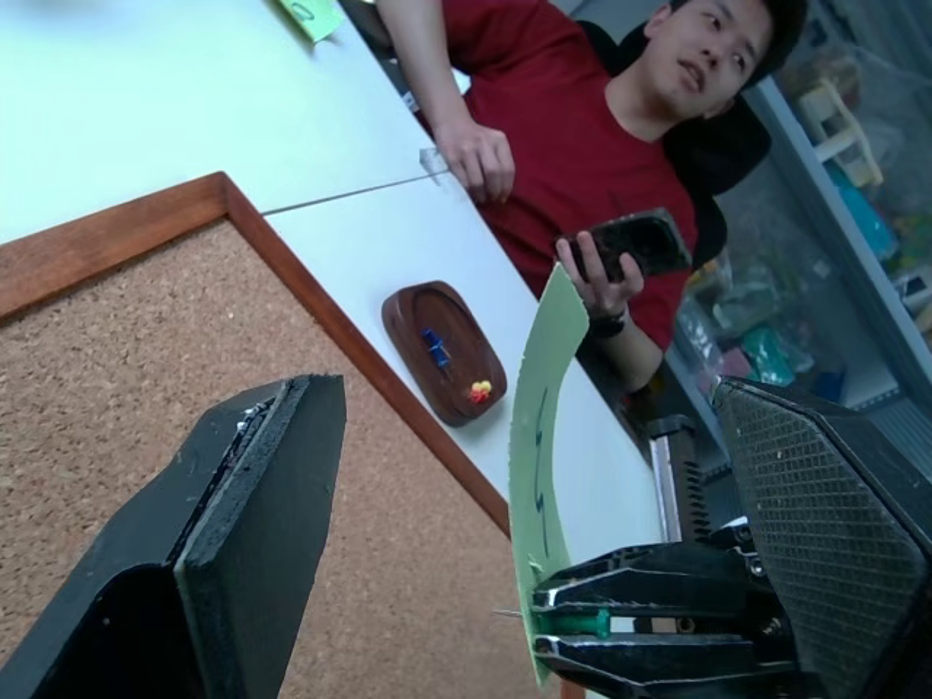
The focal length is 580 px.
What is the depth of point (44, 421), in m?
0.150
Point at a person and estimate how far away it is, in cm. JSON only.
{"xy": [581, 131], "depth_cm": 84.1}
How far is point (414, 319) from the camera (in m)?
0.344
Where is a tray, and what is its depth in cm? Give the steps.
Position in the image: (415, 313)
Endpoints: (407, 287), (482, 413)
Size in the image = √((482 − 407)² + (413 − 287)²) = 147 px
Physical size ≈ 8.9 cm
Distance from the camera = focal length × physical size / size in the image = 580 × 8.9 / 147 = 35.1 cm
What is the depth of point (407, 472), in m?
0.263
